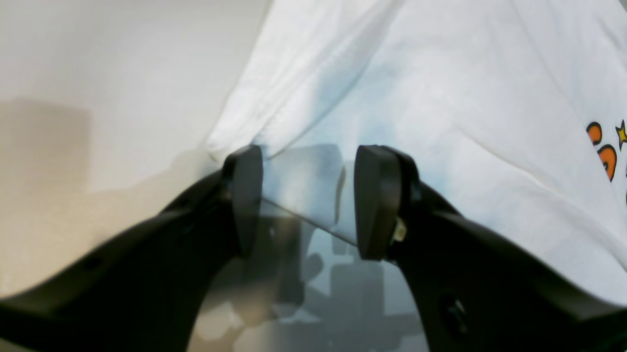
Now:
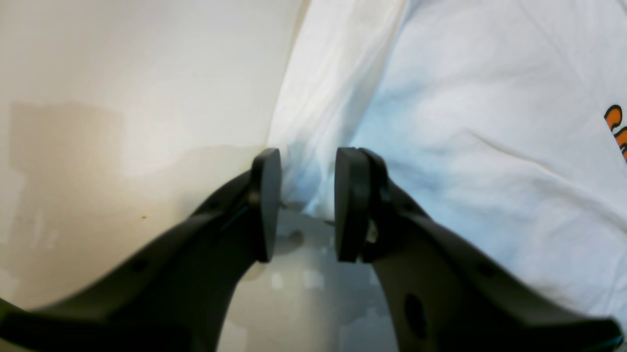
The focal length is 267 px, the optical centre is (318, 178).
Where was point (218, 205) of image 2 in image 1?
on the gripper
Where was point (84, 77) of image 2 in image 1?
out of view
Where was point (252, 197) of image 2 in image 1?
on the gripper
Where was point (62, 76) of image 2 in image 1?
out of view
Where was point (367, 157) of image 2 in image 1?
on the gripper
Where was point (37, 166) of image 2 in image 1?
out of view
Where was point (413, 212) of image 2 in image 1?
on the gripper
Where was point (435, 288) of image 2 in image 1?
on the gripper
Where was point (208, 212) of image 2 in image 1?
on the gripper
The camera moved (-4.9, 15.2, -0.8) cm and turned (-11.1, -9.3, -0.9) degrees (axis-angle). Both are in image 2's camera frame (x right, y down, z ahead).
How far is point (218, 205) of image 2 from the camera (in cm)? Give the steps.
Match in image 1: it moves with the camera, so can't triangulate
Estimated depth ≈ 8.6 cm
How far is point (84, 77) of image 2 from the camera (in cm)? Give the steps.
Match in image 1: out of view, so can't triangulate
Estimated depth ≈ 12.2 cm
